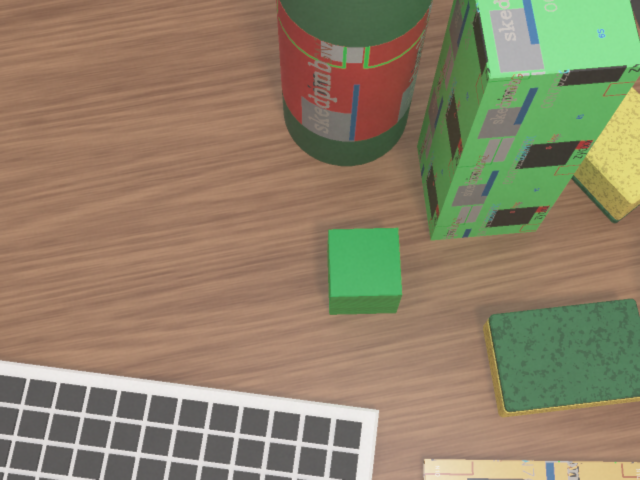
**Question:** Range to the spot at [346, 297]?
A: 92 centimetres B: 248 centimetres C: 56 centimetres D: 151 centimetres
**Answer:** C

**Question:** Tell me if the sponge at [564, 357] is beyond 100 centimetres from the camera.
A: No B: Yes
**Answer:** A

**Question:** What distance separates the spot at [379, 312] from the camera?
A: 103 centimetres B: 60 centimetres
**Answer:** B

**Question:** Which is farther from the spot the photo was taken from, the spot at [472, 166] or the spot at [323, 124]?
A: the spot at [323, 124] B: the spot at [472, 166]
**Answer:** A

